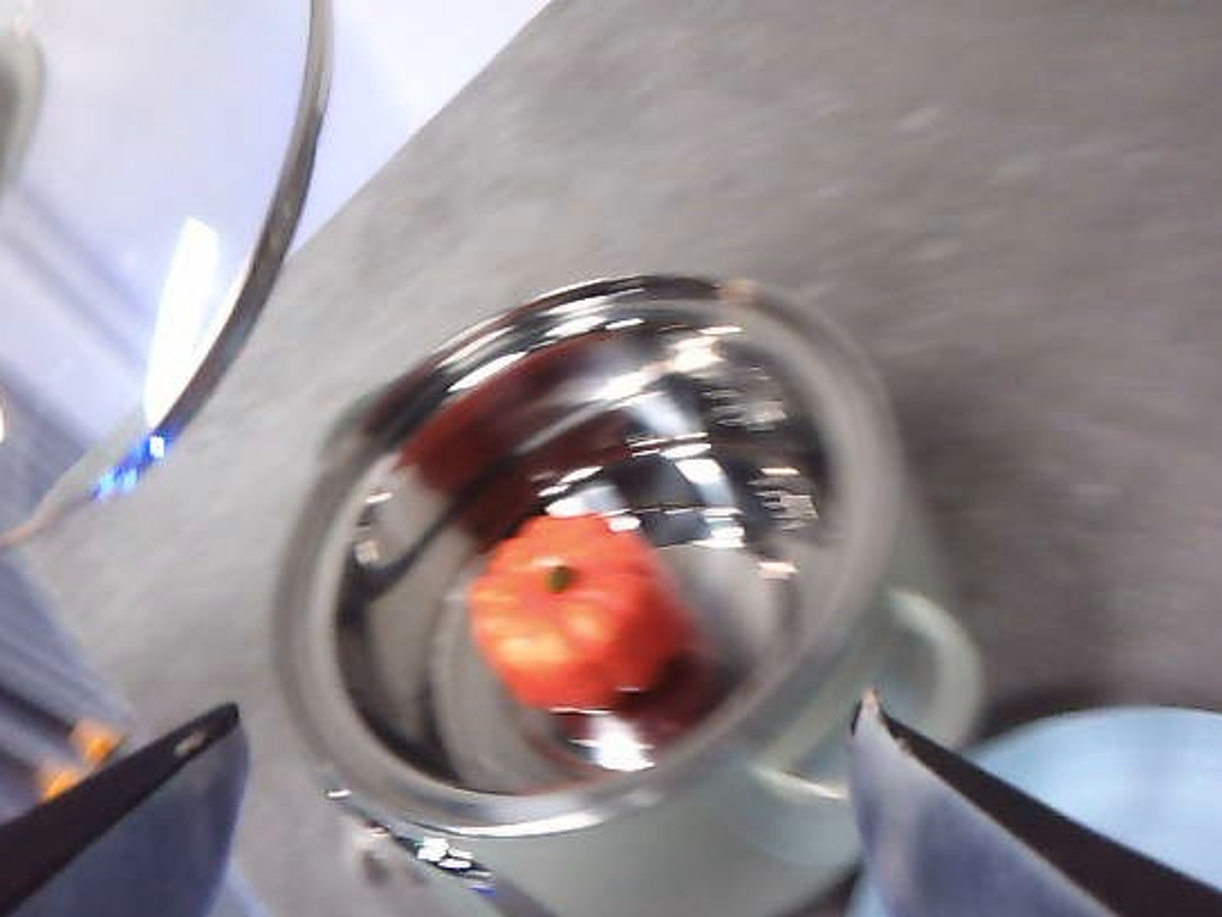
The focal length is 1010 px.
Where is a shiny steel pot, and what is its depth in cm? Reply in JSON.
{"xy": [702, 413], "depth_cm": 42.3}
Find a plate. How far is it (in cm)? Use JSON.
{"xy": [1151, 774], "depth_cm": 34.4}
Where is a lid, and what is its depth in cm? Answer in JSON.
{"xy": [70, 285], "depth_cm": 28.4}
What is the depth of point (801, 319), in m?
0.36
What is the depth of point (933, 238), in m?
0.54
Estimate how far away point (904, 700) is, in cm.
30.6
